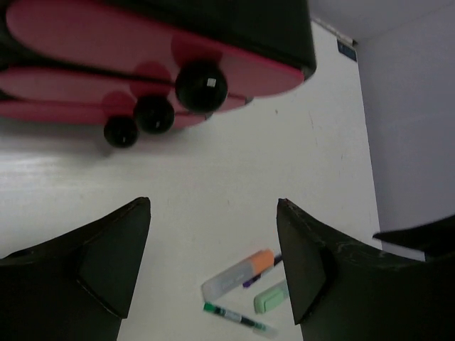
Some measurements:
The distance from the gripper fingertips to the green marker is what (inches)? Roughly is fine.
12
